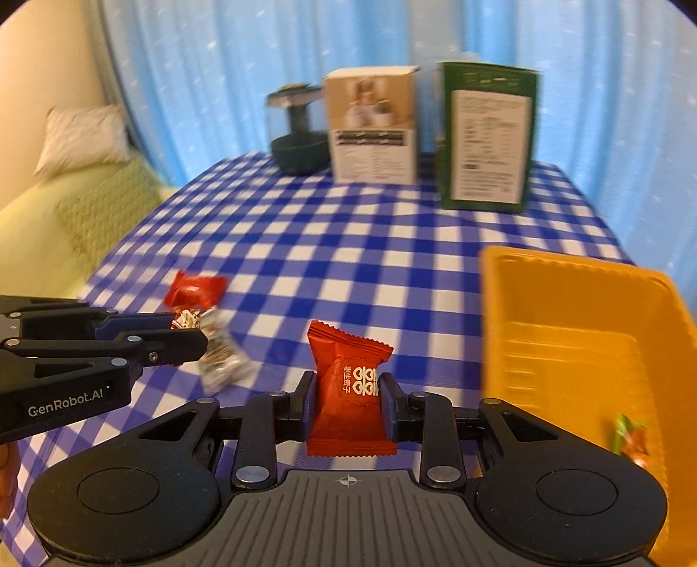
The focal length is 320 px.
how far away is the red snack packet at (x=349, y=388) from the camera in this shot
13.1 cm, roughly.
am i right that the point at (x=348, y=279) is further from camera than the orange bin at (x=580, y=344)
Write 1 for yes and 0 for no.
1
Between the point at (x=391, y=438) and the point at (x=554, y=329), which is at greater depth?
My answer is the point at (x=554, y=329).
Tell me the distance from the camera to the point at (x=400, y=98).
The camera is 40.2 cm from the point at (x=400, y=98).
Taking depth into account, what's the distance between the point at (x=518, y=422) and the orange bin at (x=580, y=344)?
Around 23.9 cm, point to point.
Can you tell me which is farther away, the point at (x=412, y=280) or the point at (x=360, y=76)?
Looks like the point at (x=360, y=76).
